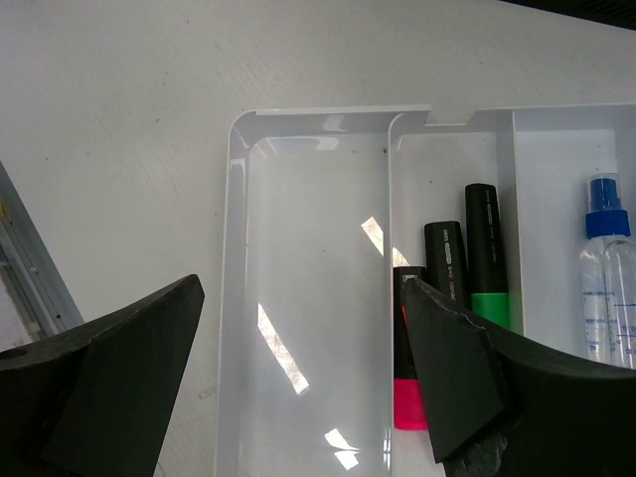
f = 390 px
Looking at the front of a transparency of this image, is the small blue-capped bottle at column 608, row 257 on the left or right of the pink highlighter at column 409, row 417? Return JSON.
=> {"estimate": "right"}
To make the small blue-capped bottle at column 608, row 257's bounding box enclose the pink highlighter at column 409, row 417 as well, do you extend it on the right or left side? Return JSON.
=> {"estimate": "left"}
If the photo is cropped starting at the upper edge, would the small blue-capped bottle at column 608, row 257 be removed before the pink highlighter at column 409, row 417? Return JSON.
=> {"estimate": "yes"}
